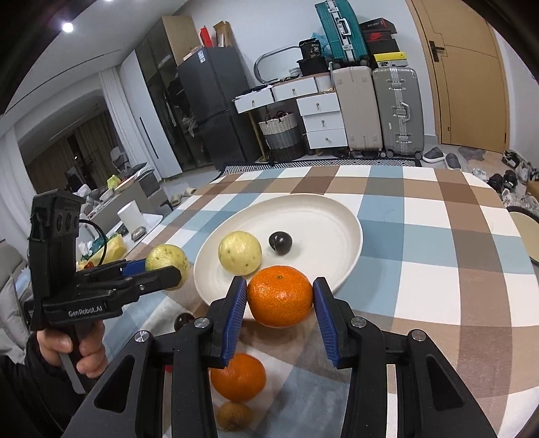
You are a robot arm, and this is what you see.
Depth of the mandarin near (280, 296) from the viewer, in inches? 4 inches
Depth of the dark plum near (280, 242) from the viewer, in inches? 9 inches
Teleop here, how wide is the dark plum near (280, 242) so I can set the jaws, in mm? 26 millimeters
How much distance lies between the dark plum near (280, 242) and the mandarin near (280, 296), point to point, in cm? 13 centimeters
